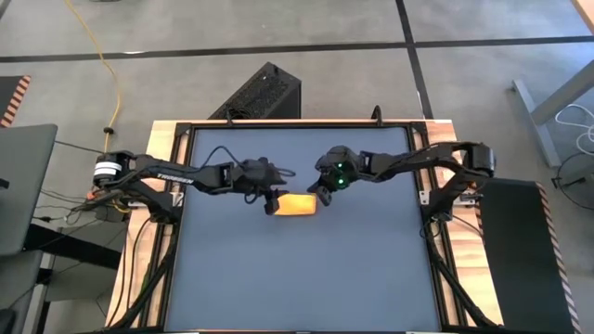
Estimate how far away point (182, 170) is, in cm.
75.0
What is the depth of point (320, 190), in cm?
85.5
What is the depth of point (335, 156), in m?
0.828
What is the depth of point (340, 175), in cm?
88.6
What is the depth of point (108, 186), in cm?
68.5
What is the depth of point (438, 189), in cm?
91.0
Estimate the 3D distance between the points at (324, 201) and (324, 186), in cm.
4.3
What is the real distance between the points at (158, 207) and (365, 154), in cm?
63.3
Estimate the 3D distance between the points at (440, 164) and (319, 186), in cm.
33.1
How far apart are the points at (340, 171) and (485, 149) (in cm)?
37.4
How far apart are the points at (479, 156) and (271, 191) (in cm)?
55.2
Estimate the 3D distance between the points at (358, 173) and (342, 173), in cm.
7.3
